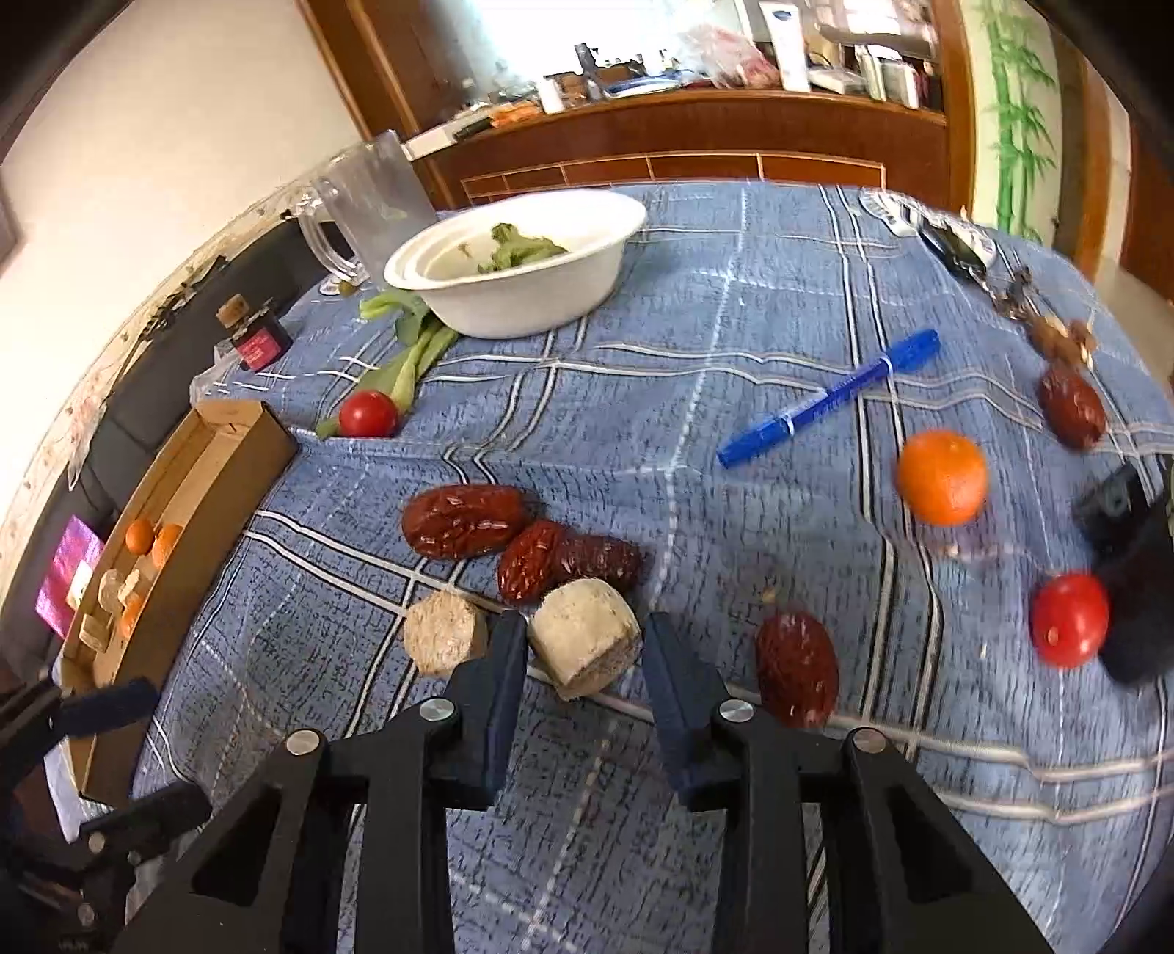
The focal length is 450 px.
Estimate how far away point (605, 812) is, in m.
0.100
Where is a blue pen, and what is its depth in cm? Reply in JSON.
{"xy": [907, 356], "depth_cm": 15.2}
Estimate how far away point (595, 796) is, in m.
0.104
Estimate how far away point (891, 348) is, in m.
0.156
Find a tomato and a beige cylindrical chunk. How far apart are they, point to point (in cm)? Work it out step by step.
Tomato: pixel (368, 412), depth ~ 20.6 cm
Beige cylindrical chunk: pixel (585, 634), depth ~ 10.7 cm
Gap across the image ~ 13.3 cm
Depth gap = 20.6 - 10.7 = 9.9 cm
Distance = sqrt(gap across the image**2 + depth gap**2) = sqrt(13.3**2 + 9.9**2) = 16.6 cm
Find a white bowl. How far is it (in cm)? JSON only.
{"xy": [540, 296], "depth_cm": 20.2}
